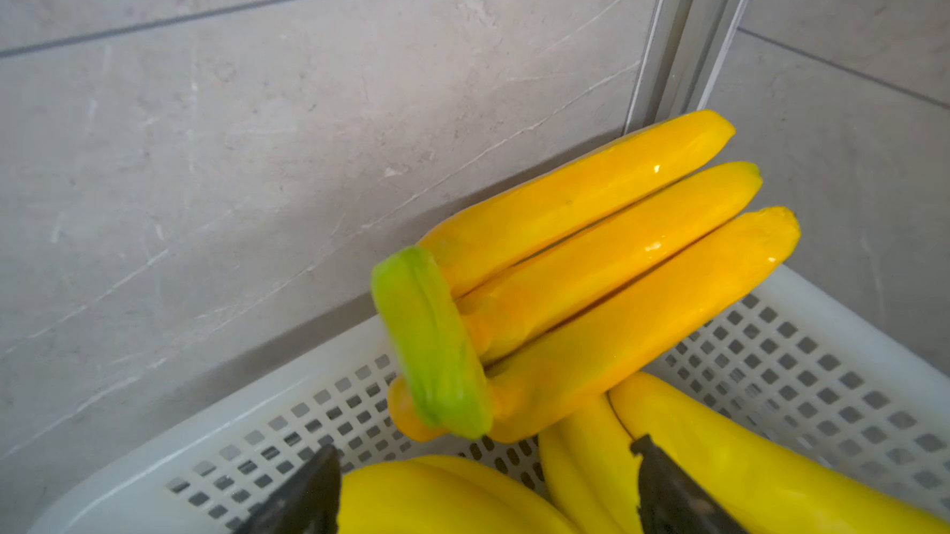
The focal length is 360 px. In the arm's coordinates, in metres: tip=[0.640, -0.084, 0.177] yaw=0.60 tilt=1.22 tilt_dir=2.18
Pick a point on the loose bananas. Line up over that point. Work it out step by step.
Loose bananas: at (445, 512)
Going straight down, the gripper lands at: (502, 515)
Offset right in the picture ≈ -0.023 m
Offset up in the picture ≈ 0.001 m
Picture right, in the arm's axes = (cos(yaw), sin(yaw)) = (cos(0.60), sin(0.60)) = (0.825, 0.565)
Picture up, in the arm's axes = (-sin(yaw), cos(yaw)) = (-0.565, 0.825)
Move = offset right × picture right + offset up × picture up = -0.023 × (0.825, 0.565) + 0.001 × (-0.565, 0.825) = (-0.020, -0.012) m
Target = tip + move = (0.640, -0.084) + (-0.020, -0.012) = (0.620, -0.096) m
Length of the move = √((-0.020)² + (-0.012)²) = 0.023 m
Already lined up (within 0.02 m)? 0.023 ≥ 0.02, so no
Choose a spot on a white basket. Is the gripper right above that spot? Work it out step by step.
White basket: at (835, 345)
Going straight down, the gripper lands at: (502, 515)
Offset right in the picture ≈ 0.167 m
Offset up in the picture ≈ 0.065 m
Picture right, in the arm's axes = (cos(yaw), sin(yaw)) = (cos(0.60), sin(0.60)) = (0.825, 0.565)
Picture up, in the arm's axes = (-sin(yaw), cos(yaw)) = (-0.565, 0.825)
Move = offset right × picture right + offset up × picture up = 0.167 × (0.825, 0.565) + 0.065 × (-0.565, 0.825) = (0.101, 0.148) m
Target = tip + move = (0.640, -0.084) + (0.101, 0.148) = (0.741, 0.064) m
Length of the move = √(0.101² + 0.148²) = 0.179 m
Lined up (within 0.02 m)? 0.179 ≥ 0.02, so no
